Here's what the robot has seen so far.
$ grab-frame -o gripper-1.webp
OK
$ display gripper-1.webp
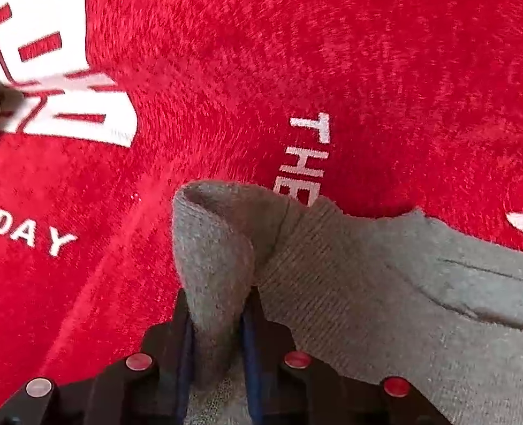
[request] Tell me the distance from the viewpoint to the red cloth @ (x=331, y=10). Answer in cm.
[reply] 14.5
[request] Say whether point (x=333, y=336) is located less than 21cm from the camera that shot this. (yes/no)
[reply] yes
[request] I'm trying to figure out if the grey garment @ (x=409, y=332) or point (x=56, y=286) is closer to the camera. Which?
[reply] grey garment @ (x=409, y=332)
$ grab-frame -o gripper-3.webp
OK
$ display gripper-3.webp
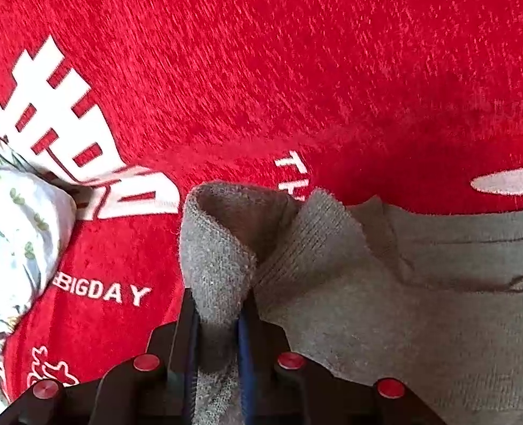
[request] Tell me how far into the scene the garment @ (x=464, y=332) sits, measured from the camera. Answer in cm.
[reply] 16.9
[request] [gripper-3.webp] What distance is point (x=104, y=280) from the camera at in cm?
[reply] 41.0
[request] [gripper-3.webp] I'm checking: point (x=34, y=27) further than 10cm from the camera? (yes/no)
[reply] yes
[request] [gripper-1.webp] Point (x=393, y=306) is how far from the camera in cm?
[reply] 16.8
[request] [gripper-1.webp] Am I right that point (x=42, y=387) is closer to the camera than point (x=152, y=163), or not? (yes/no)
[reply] yes
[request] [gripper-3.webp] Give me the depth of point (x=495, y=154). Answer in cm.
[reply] 20.2
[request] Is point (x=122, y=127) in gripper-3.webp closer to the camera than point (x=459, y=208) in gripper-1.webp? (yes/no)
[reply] no
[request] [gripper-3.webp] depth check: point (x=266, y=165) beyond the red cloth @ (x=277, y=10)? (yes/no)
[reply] yes
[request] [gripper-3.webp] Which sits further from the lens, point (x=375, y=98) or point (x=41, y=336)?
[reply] point (x=41, y=336)
